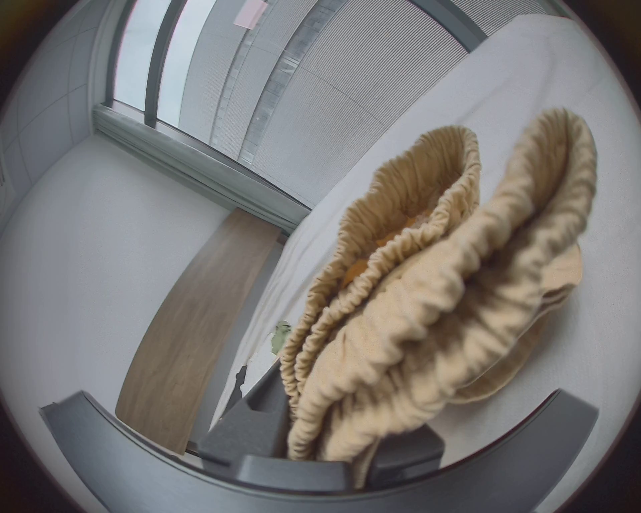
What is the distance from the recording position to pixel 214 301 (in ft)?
2.739

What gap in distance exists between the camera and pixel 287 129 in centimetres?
83.3

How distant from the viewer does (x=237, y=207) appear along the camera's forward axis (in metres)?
1.183

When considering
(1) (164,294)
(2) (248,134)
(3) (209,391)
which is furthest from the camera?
(2) (248,134)

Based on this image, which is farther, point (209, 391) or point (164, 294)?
point (164, 294)

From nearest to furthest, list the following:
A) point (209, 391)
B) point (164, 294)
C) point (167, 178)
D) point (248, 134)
point (209, 391), point (164, 294), point (248, 134), point (167, 178)

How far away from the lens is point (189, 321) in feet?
2.373

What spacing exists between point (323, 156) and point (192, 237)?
0.978 metres

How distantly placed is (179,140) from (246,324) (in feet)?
4.487

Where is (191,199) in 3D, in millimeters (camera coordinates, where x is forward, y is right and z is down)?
(1093, -975, -435)

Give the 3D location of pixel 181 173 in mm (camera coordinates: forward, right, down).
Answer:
(992, -1025, -617)

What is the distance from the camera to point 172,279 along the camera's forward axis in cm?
81.0

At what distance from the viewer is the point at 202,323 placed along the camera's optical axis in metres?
0.751

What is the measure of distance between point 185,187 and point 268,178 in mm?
717

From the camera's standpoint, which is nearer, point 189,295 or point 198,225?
point 189,295

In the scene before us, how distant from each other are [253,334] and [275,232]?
76.5 centimetres

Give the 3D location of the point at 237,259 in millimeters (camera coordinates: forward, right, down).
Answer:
(1017, -515, 11)

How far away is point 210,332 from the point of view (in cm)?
75.2

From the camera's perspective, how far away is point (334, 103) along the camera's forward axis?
68.4cm

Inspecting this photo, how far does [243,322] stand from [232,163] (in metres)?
1.054

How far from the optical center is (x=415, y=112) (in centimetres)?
44.4

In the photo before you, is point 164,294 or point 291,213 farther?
point 291,213

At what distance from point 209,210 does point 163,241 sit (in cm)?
41.9
